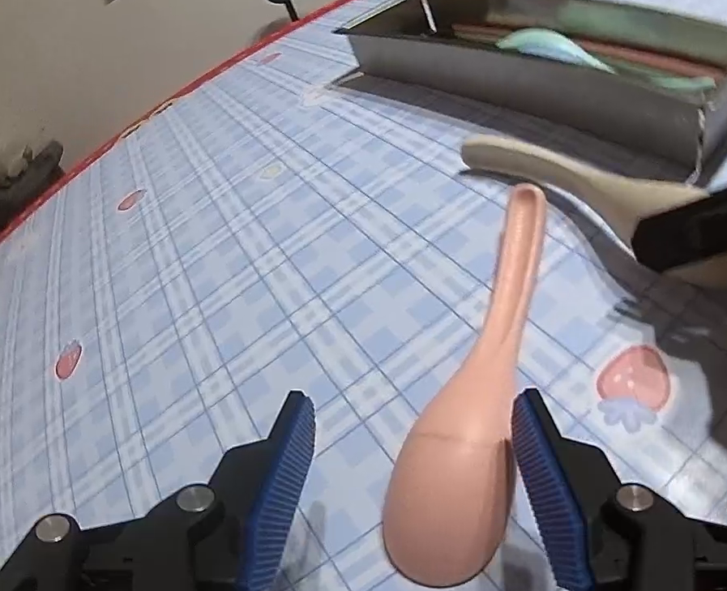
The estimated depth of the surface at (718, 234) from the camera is 4.5 in.
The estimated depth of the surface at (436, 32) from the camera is 14.9 in.
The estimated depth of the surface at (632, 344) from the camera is 5.8 in.
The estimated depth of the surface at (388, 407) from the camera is 6.7 in.
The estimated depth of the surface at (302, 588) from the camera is 5.4 in.
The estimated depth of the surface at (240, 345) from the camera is 8.5 in.
